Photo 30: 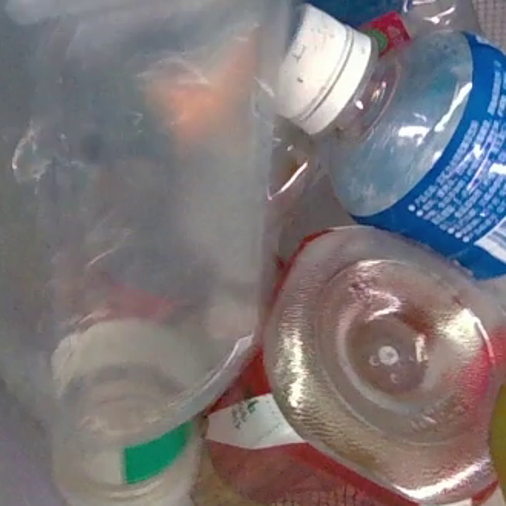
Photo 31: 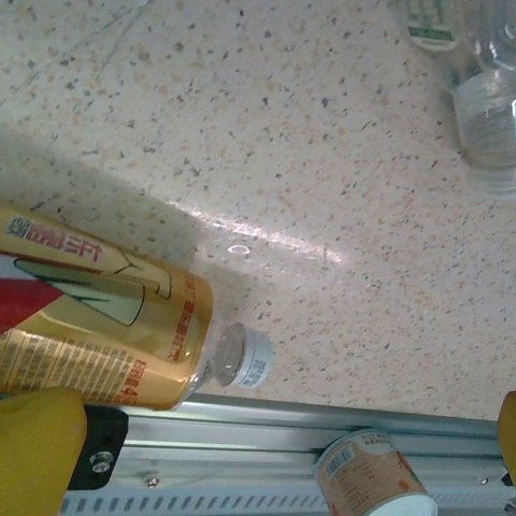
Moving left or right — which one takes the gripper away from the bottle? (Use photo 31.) right
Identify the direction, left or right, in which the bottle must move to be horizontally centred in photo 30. left
